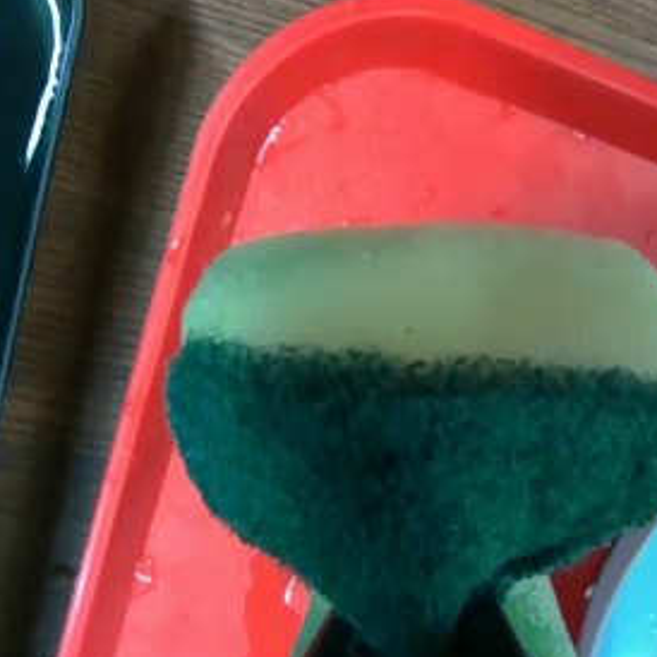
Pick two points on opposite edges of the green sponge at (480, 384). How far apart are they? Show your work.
Real size ≈ 4.9 cm
Opposite edges: (266, 550), (644, 259)
Size in the image = √((644 − 266)² + (550 − 259)²) = 477 px
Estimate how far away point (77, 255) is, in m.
0.17
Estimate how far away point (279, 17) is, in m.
0.17
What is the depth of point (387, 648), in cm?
7.3
